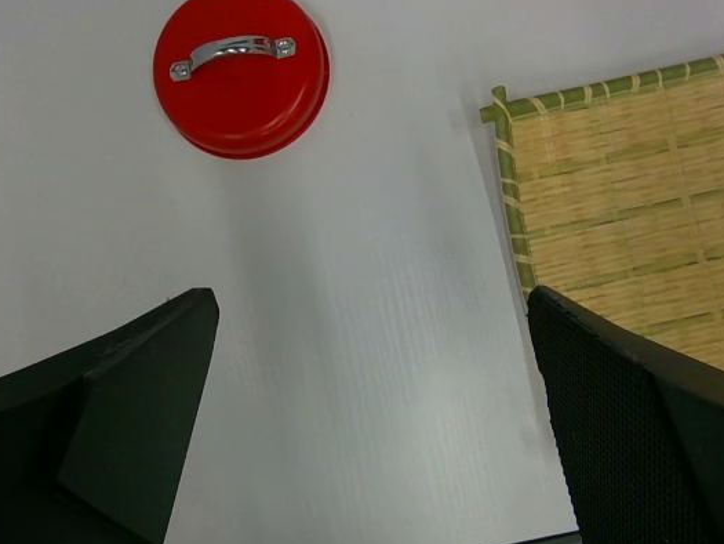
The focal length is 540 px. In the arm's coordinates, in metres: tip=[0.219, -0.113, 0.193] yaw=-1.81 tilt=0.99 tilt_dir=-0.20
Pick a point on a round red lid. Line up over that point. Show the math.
Round red lid: at (242, 93)
Going straight down, the gripper lands at: (388, 298)
Gap right in the picture ≈ -0.085 m
Gap up in the picture ≈ 0.121 m
Picture right, in the arm's axes = (cos(yaw), sin(yaw)) = (cos(-1.81), sin(-1.81)) = (-0.237, -0.972)
Picture up, in the arm's axes = (-sin(yaw), cos(yaw)) = (0.972, -0.237)
Move = gap right × picture right + gap up × picture up = -0.085 × (-0.237, -0.972) + 0.121 × (0.972, -0.237) = (0.138, 0.054) m
New position = tip + move = (0.219, -0.113) + (0.138, 0.054) = (0.357, -0.059) m
Distance to move = √(0.138² + 0.054²) = 0.148 m
Lined up already (within 0.02 m)? 0.148 ≥ 0.02, so no
